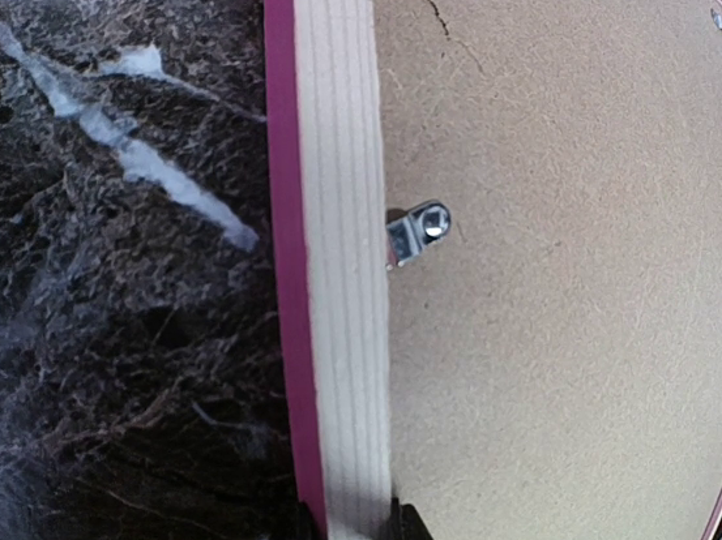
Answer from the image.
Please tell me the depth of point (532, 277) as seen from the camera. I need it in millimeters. Estimated at 101 mm.
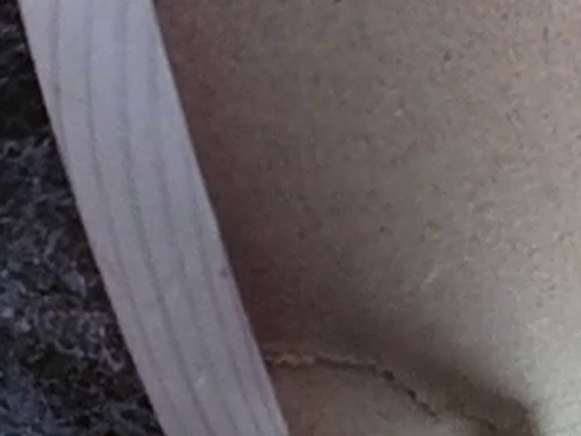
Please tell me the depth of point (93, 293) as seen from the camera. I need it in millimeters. Estimated at 95 mm.
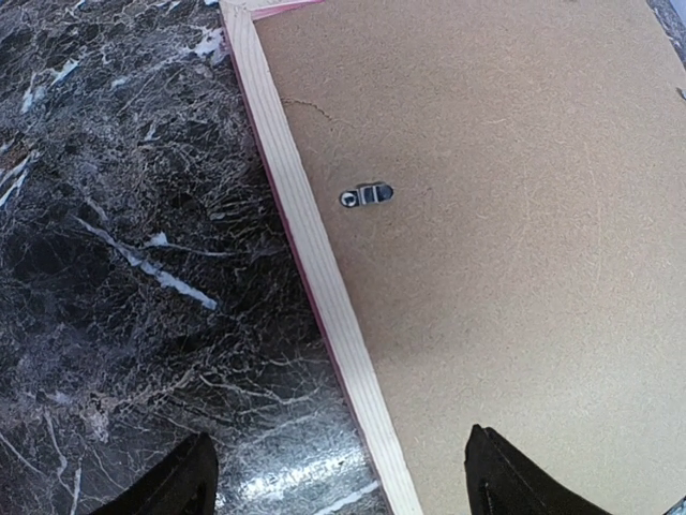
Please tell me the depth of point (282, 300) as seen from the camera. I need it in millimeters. Estimated at 168 mm.
